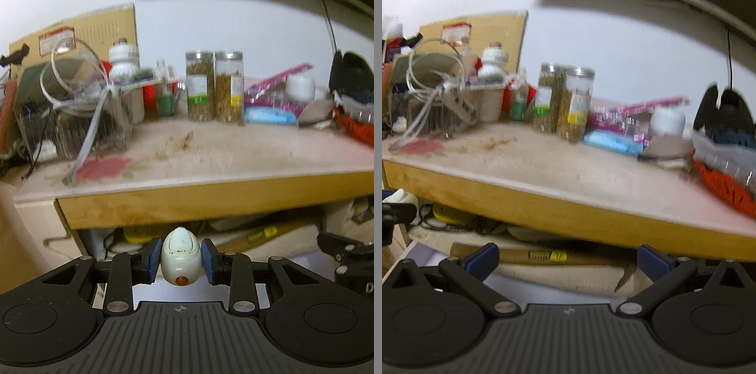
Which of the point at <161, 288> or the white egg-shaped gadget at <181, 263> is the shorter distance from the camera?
white egg-shaped gadget at <181, 263>
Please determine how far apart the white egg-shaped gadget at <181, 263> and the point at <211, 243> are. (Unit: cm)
2
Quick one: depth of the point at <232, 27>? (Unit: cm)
46
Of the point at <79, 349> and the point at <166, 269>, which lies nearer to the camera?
point at <79, 349>
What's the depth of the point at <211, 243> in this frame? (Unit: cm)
13
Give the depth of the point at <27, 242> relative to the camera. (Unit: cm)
27
